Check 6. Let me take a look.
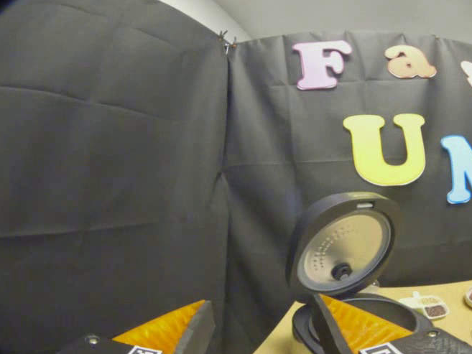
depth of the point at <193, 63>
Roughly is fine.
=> About 977mm.
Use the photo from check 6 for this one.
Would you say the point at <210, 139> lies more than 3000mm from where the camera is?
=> No.
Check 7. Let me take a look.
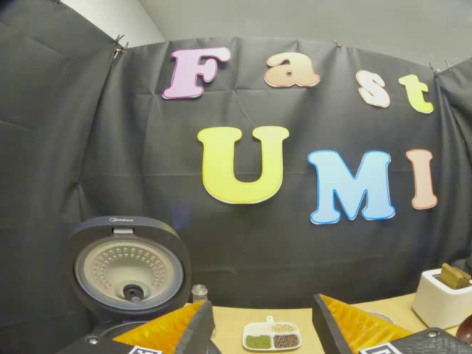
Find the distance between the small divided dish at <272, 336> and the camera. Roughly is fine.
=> About 502mm.
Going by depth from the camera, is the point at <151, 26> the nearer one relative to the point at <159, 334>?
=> No.
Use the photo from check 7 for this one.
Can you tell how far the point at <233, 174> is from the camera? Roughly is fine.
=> About 856mm.
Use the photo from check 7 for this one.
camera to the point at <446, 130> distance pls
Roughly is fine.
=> About 827mm.
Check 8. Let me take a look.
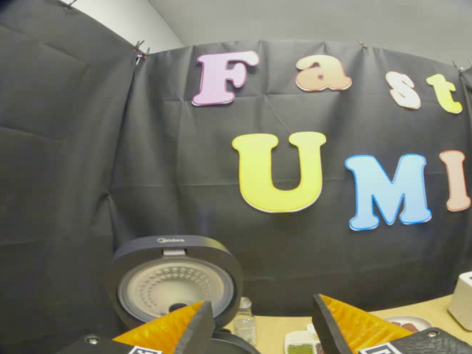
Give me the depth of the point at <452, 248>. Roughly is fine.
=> About 619mm.
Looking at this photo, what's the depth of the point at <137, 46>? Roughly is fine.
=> About 1142mm.
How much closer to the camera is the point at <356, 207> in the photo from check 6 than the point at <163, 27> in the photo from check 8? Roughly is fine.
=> 2117mm.
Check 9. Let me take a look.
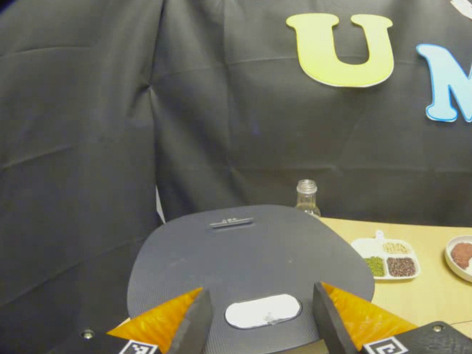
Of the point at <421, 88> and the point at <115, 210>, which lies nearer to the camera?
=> The point at <421, 88>.
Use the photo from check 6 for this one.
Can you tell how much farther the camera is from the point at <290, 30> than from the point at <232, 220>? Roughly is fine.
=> About 1687mm.
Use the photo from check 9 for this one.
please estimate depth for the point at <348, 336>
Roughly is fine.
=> About 71mm.
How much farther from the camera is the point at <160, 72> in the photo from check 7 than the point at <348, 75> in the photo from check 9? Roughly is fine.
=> 464mm.
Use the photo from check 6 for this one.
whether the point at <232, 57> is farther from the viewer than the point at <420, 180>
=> Yes.
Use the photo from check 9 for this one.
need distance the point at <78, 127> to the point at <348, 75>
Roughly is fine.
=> About 859mm.
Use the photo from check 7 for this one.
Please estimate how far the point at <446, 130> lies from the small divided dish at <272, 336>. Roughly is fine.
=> About 1364mm.
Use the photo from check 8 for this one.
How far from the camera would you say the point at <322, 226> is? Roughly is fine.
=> About 778mm.
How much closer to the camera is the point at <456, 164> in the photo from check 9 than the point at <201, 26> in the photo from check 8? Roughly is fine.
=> 2157mm.
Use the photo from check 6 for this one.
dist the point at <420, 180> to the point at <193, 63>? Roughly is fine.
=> About 1172mm.
